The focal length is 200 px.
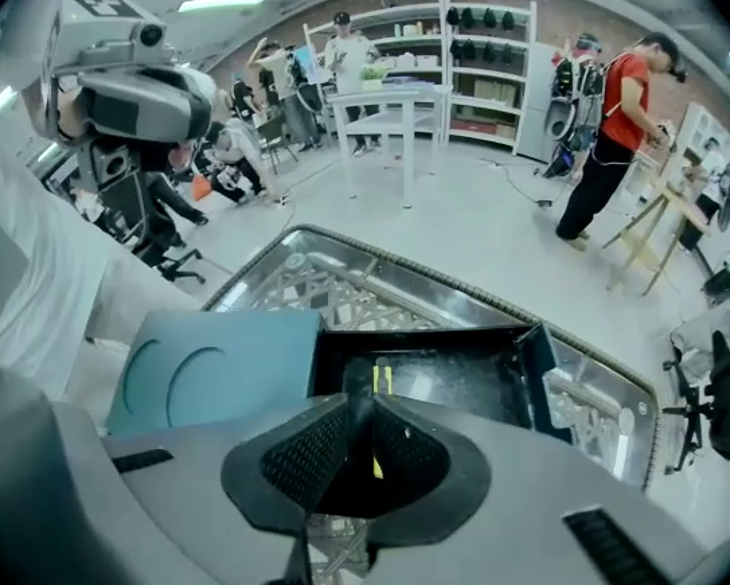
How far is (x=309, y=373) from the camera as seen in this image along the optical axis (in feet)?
0.40

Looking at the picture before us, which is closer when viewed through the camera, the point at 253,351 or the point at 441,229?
the point at 253,351

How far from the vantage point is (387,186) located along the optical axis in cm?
170.7

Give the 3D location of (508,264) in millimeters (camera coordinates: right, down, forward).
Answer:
(838, -167, 1048)

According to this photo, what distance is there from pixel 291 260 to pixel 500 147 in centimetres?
341.8

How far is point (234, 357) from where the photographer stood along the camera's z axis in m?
0.13

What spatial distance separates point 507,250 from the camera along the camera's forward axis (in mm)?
1106

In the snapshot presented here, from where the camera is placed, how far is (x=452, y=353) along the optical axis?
179 millimetres

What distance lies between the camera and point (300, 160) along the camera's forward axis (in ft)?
8.39

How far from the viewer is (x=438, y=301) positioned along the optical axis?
9.35 inches

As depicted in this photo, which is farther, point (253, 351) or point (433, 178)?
point (433, 178)

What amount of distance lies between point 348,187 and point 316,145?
2071 millimetres

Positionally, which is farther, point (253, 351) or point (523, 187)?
point (523, 187)

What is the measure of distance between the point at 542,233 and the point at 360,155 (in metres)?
2.19

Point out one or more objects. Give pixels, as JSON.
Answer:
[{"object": "red shirt", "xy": [611, 129]}, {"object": "teal lid", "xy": [210, 371]}, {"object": "open black box", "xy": [463, 382]}, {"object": "glass-topped bench", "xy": [453, 300]}]

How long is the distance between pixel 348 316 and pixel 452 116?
3.35 m

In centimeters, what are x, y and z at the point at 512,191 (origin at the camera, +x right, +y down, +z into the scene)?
(132.4, -90.5, 149.5)

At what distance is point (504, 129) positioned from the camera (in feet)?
6.40
